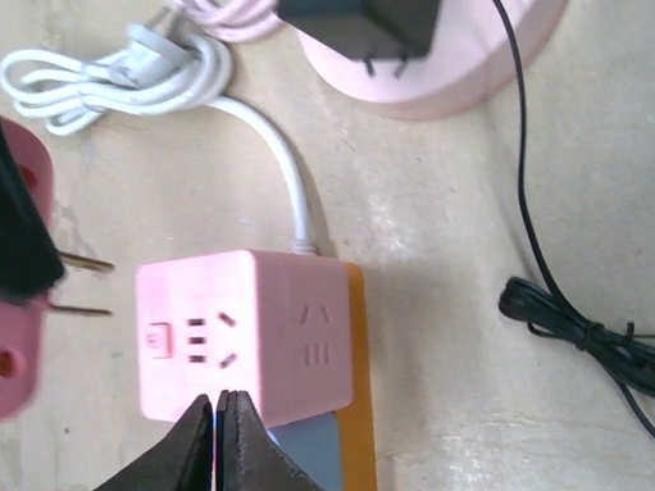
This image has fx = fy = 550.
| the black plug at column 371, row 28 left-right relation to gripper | right |
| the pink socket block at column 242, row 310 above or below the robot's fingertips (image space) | above |
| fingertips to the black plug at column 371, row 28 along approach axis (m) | 0.11 |
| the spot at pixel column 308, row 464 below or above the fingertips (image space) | below |
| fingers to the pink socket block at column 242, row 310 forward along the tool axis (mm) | 38 |
